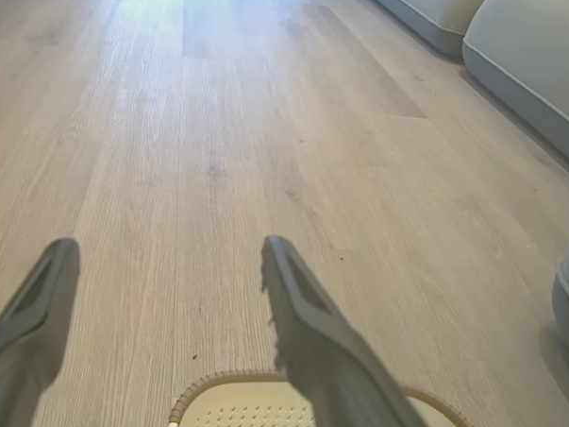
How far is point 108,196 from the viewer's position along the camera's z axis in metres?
0.874

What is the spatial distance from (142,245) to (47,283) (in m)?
0.733

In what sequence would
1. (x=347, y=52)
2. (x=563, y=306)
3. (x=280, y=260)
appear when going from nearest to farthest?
(x=280, y=260) → (x=563, y=306) → (x=347, y=52)

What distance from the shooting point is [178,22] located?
180.8 centimetres

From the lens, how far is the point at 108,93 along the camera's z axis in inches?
47.94

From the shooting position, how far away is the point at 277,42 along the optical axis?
179.8 centimetres

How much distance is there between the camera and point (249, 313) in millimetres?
733

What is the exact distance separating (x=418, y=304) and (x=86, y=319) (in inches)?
21.41

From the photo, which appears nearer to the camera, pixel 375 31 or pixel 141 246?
pixel 141 246

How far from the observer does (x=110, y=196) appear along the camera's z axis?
0.875 metres

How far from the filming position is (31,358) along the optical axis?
0.249 ft

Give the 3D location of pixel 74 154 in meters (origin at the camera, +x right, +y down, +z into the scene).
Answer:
(-0.466, -0.131, 0.954)

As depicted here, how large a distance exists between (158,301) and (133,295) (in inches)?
1.68

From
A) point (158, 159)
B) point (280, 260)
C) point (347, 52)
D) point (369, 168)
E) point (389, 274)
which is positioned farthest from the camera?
point (347, 52)

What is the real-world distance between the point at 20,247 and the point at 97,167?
0.276 m

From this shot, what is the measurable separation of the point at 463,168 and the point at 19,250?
1.056 metres

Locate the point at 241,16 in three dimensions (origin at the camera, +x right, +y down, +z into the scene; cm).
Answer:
(-19.2, -87.3, 201.3)

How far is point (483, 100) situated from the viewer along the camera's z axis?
5.545 feet

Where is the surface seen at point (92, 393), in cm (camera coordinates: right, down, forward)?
(-24.6, 23.5, 56.7)

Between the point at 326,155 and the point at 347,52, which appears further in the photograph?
the point at 347,52

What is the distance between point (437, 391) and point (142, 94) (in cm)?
100.2

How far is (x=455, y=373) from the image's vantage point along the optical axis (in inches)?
29.23

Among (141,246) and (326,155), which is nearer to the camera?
(141,246)
